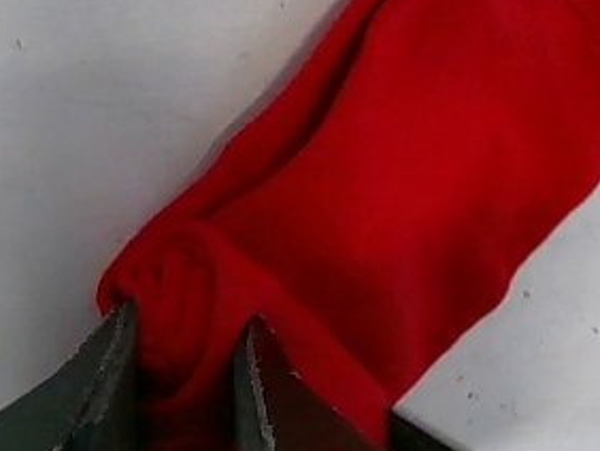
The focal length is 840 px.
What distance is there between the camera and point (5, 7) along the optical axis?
0.393 ft

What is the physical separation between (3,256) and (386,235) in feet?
0.244

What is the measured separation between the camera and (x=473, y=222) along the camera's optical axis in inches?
7.29

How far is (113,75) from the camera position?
0.134 metres

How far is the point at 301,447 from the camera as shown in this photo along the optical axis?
87mm

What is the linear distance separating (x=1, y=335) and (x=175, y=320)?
0.032 meters

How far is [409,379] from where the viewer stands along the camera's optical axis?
0.634 feet

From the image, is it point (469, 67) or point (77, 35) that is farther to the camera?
point (469, 67)

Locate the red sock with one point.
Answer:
(441, 120)

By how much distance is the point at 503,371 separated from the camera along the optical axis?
9.17 inches

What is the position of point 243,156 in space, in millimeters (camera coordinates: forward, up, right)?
(150, 12, -10)

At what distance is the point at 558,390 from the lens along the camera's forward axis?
25.3 cm

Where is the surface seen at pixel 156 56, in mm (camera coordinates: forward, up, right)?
(137, 28, -24)

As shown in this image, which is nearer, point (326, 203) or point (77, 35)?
point (77, 35)

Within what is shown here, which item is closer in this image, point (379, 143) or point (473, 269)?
point (379, 143)

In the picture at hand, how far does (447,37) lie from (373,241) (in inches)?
1.64

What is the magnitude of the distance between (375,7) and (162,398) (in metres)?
0.079

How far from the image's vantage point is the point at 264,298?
0.152 m
